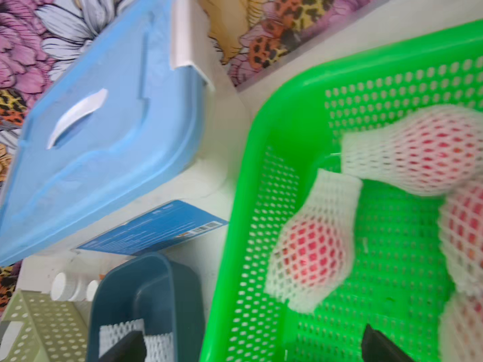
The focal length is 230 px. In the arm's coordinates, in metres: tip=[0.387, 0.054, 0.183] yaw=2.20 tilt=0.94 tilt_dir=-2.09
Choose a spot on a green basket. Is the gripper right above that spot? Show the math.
Green basket: pixel (251, 174)
Spot straight below the gripper: (333, 319)
Error right in the picture ≈ -0.047 m
Error up in the picture ≈ 0.123 m
Picture right, in the arm's axes = (cos(yaw), sin(yaw)) = (cos(2.20), sin(2.20)) = (-0.589, 0.808)
Picture up, in the arm's axes = (-sin(yaw), cos(yaw)) = (-0.808, -0.589)
Move = error right * picture right + error up * picture up = -0.047 * (-0.589, 0.808) + 0.123 * (-0.808, -0.589) = (-0.072, -0.110) m
New position = tip + move = (0.387, 0.054) + (-0.072, -0.110) = (0.315, -0.056) m
Distance to move = sqrt((-0.072)^2 + (-0.110)^2) = 0.131 m
Lined up (within 0.02 m)? 0.131 >= 0.02, so no
